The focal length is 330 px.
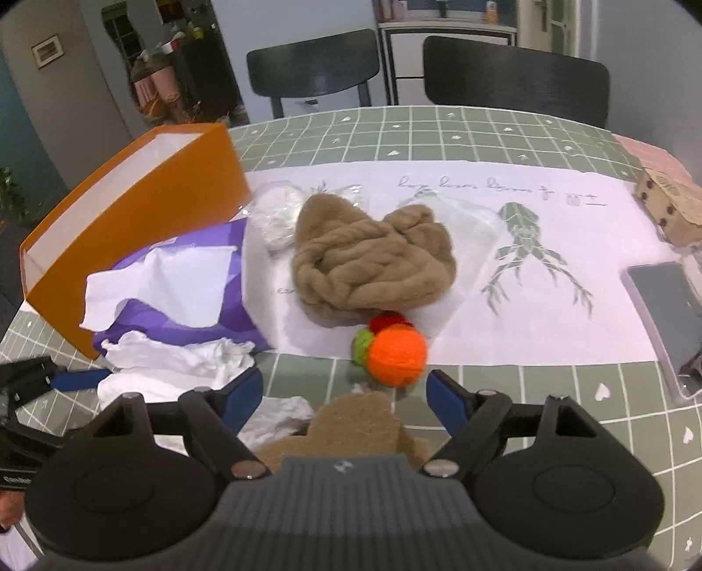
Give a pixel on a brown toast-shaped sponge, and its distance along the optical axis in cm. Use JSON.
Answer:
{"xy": [356, 422], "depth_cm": 18.3}

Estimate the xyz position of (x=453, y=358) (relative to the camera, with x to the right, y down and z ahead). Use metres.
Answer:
(0.077, 0.045, 0.232)

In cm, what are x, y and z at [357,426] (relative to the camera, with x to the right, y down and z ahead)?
(0.4, 7.5, 18.0)

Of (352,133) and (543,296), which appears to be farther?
(352,133)

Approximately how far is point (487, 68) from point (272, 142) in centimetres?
43.8

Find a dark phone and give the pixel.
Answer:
[667,308]

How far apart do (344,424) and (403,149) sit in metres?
0.38

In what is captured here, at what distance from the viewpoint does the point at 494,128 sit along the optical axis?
1.448 ft

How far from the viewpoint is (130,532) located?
0.106 ft

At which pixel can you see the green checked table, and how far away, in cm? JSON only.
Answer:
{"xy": [483, 128], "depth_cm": 44.6}

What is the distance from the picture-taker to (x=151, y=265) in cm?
20.9

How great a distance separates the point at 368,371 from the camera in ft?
0.78

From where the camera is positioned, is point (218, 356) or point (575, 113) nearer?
point (218, 356)

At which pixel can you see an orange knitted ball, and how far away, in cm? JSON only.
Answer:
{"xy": [397, 356], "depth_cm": 20.4}

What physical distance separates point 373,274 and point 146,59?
10.152ft

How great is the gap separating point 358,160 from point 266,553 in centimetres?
45.5

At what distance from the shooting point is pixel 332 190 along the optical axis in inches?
15.34

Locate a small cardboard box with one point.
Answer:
(667,202)

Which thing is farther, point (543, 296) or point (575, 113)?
point (575, 113)

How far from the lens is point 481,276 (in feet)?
0.89

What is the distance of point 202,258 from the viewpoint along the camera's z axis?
0.22 metres

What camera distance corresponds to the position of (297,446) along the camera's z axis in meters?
0.17
